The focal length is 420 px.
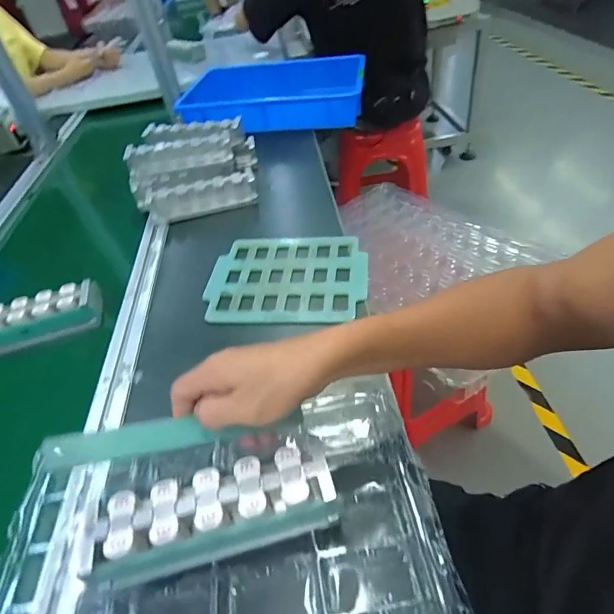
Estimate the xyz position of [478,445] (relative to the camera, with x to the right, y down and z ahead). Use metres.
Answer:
(0.457, 0.370, 1.124)

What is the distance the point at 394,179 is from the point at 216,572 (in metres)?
2.020

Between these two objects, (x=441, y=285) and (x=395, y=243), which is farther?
(x=395, y=243)

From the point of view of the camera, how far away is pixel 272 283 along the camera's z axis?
23.37 inches

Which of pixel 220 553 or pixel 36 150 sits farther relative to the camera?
pixel 36 150

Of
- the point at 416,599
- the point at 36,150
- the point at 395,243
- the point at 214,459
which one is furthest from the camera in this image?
the point at 36,150

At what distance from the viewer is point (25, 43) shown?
5.136 feet

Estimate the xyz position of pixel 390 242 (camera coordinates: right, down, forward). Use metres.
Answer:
(0.190, -0.147, 0.957)

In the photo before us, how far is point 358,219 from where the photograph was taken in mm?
1036

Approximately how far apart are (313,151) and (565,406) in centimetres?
95.0

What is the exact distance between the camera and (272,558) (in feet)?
1.128

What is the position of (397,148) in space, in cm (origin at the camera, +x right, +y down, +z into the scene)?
(34.4, -60.5, 160.6)

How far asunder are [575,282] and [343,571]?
285mm

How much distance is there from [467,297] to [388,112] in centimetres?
126.4

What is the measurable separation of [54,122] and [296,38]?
1.293 metres

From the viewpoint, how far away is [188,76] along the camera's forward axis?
4.878ft

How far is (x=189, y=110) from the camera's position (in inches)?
39.03

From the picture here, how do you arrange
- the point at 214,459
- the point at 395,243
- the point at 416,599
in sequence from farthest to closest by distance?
the point at 395,243, the point at 214,459, the point at 416,599

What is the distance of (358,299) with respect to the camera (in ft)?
1.814

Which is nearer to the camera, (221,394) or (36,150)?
(221,394)

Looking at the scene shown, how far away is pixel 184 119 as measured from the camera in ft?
3.365

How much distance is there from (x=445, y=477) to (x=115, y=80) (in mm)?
1698

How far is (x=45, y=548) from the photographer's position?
14.00 inches
